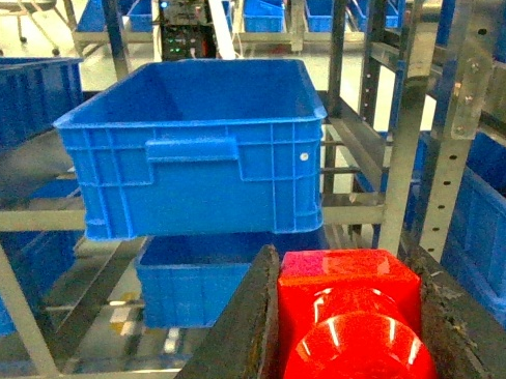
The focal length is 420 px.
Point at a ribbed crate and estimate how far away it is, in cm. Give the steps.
Position in the image: (200, 151)
Opposite edges: (67, 153), (319, 144)
Size in pixels = sqrt((319 - 67)^2 + (153 - 144)^2) = 252 px
True size ≈ 30.2 cm
Distance = focal length * true size / size in pixels = 420 * 30.2 / 252 = 50.3 cm
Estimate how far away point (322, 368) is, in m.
0.07
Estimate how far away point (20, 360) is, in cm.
89.9
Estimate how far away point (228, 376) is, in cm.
6.2
